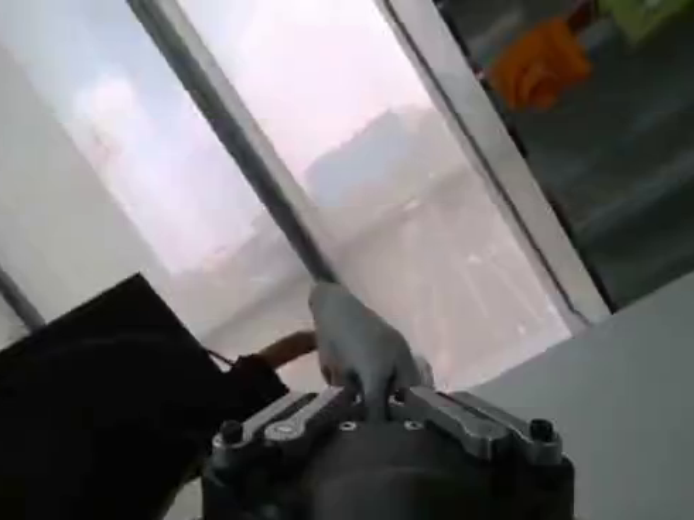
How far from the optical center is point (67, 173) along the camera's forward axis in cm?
180.8

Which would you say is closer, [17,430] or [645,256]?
[17,430]

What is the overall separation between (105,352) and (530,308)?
144.4 cm

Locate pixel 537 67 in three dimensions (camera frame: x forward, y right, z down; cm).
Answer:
(99.1, 40.4, -40.8)

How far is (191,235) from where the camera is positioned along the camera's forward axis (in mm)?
1829

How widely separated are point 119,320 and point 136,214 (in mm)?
1194

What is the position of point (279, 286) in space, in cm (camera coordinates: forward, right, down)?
(184.3, -26.9, 10.4)

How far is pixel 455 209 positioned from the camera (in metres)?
1.660

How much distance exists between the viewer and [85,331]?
2.322ft

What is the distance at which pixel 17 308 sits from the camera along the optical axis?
6.449ft

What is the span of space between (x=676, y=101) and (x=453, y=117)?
0.626 m

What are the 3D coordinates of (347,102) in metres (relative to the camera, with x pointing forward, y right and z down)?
(1.621, -0.001, -0.545)

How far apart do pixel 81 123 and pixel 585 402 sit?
1904 millimetres

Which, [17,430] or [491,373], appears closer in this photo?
[17,430]

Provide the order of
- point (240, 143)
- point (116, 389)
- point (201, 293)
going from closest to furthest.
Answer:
point (116, 389) → point (240, 143) → point (201, 293)

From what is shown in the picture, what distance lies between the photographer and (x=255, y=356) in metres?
1.709

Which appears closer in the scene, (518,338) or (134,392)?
(134,392)

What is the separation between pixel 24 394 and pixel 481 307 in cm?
146.4

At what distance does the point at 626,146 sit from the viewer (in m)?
1.340

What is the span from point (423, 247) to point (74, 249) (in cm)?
140.5

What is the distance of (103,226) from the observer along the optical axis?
185.3 centimetres

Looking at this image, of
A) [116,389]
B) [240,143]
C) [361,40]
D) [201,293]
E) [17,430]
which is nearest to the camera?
[17,430]

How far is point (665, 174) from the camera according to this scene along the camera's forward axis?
103.1 centimetres
